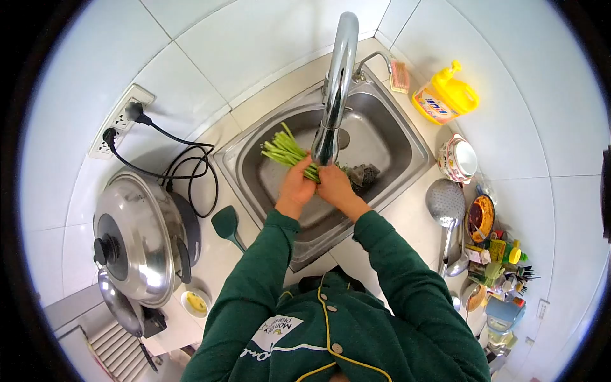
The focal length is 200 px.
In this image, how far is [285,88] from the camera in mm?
511

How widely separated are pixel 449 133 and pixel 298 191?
1.839 ft

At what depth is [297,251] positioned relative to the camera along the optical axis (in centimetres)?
55.2

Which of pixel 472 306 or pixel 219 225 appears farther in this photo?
pixel 472 306

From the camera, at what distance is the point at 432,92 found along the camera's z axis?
436mm

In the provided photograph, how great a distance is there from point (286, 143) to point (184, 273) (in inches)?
13.81

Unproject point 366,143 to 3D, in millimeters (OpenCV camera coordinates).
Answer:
(179, -198, 719)

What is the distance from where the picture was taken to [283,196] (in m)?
0.392

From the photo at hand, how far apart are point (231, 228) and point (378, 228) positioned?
38.3 centimetres

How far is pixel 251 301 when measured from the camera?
10.50 inches

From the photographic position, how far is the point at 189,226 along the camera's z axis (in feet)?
1.574

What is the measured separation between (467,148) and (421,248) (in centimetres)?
37.5

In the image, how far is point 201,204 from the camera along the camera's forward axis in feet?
1.644

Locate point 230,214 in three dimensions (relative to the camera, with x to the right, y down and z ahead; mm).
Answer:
(-248, 55, 503)

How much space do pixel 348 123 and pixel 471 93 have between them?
0.460 metres

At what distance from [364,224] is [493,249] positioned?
570 millimetres

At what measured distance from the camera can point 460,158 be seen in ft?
1.539

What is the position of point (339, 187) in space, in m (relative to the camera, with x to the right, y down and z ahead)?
(0.040, -0.015, 0.404)

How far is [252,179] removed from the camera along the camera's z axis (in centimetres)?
64.7
